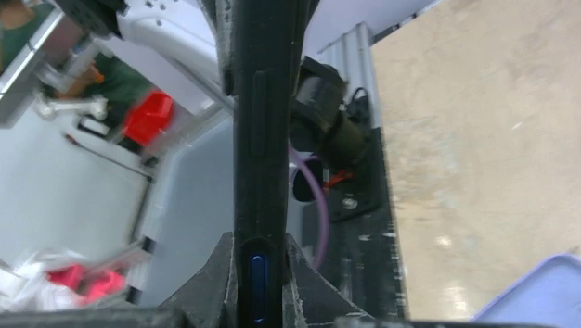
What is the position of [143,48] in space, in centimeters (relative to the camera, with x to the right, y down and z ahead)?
(-34.4, -26.9, 93.6)

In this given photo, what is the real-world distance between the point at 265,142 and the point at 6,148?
2.921m

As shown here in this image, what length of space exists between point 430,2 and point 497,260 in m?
0.493

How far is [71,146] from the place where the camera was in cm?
273.4

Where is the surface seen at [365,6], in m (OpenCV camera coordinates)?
(0.127, -0.269, 0.717)

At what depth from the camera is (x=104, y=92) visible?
5.373ft

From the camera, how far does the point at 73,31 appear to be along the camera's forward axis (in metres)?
1.049

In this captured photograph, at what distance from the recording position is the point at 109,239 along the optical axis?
8.688 ft

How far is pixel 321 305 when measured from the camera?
0.277ft

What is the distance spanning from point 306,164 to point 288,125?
48.6 cm

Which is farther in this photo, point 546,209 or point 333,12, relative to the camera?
point 333,12

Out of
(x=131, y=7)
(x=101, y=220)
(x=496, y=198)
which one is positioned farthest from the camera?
(x=101, y=220)

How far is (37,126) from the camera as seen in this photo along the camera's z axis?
2627mm

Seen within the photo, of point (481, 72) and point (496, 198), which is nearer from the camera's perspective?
point (496, 198)

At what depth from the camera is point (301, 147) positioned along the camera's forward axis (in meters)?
0.498

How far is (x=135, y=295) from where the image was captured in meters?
0.726

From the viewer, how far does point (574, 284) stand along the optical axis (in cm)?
30.6

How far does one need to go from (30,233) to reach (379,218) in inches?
98.15

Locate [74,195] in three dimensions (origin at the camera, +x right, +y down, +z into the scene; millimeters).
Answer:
(-1447, 213, 2597)

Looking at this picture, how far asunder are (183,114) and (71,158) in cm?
189.9

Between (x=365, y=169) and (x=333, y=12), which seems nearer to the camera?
(x=365, y=169)

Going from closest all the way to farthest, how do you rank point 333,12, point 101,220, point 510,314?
point 510,314 → point 333,12 → point 101,220

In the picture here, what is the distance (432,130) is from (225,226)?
13.91 inches
